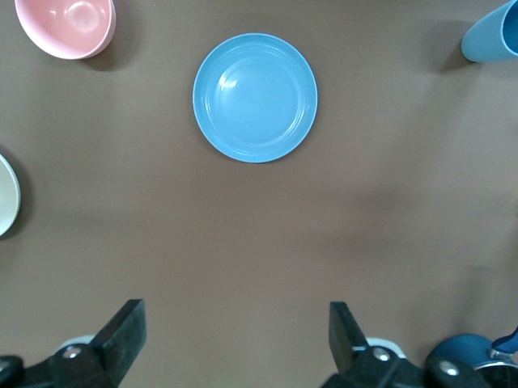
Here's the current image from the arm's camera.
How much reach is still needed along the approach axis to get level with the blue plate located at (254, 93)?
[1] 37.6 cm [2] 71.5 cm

[1]

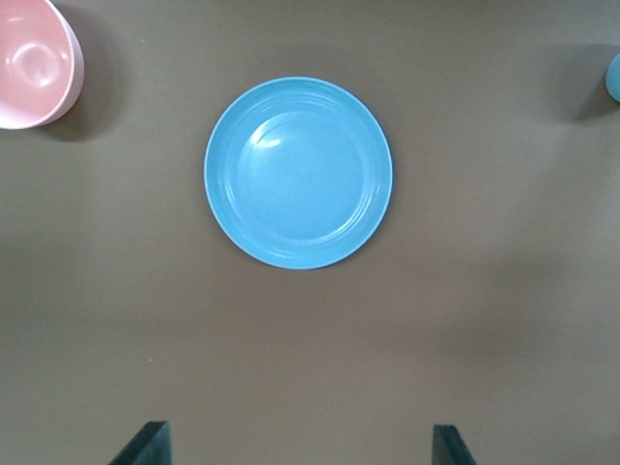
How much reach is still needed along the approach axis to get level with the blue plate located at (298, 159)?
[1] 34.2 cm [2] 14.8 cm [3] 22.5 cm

[1]

